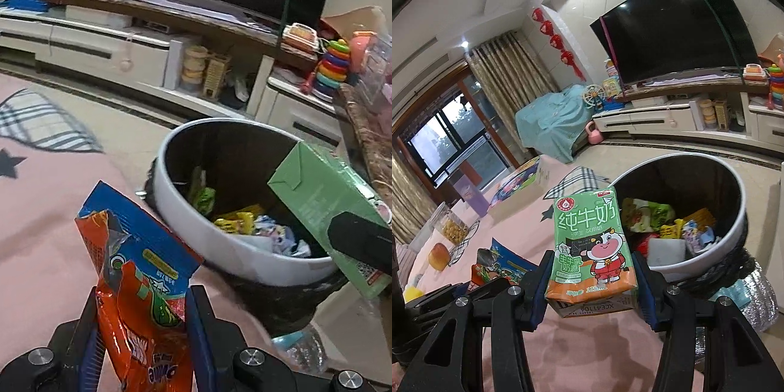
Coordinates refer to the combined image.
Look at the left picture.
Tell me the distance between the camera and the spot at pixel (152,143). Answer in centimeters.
roughly 122.3 centimeters

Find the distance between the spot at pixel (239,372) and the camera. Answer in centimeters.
roughly 7.4 centimeters

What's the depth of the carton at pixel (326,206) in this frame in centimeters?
roughly 15.4 centimeters

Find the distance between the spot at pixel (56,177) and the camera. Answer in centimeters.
roughly 26.5 centimeters

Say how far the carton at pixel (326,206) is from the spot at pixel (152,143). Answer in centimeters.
roughly 111.1 centimeters

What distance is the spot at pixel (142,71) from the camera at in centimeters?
roughly 131.5 centimeters

